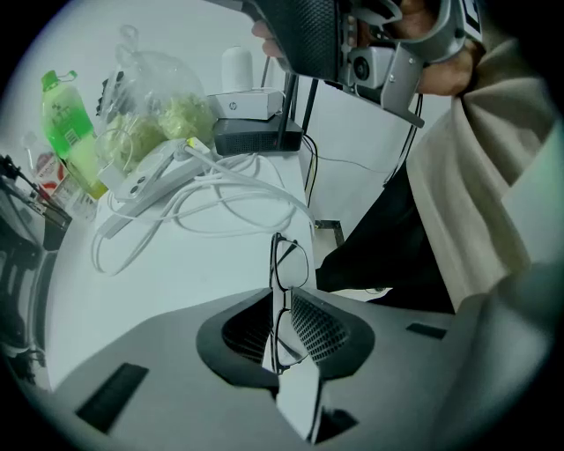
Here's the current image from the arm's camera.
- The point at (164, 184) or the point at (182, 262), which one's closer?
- the point at (182, 262)
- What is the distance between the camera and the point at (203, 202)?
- approximately 17.8 centimeters
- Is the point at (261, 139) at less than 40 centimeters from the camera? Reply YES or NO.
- YES
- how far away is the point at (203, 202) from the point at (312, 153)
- approximately 32.6 centimeters
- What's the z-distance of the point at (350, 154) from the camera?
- approximately 56.2 centimeters
